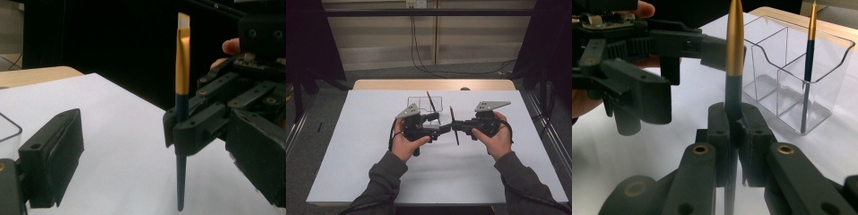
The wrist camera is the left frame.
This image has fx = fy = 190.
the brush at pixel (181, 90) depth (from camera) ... 111 millimetres
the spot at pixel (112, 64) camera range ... 1300 millimetres
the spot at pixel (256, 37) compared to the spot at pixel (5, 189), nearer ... the spot at pixel (5, 189)
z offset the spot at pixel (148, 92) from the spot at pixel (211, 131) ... 1131 millimetres
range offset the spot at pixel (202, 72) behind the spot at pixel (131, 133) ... 751 millimetres
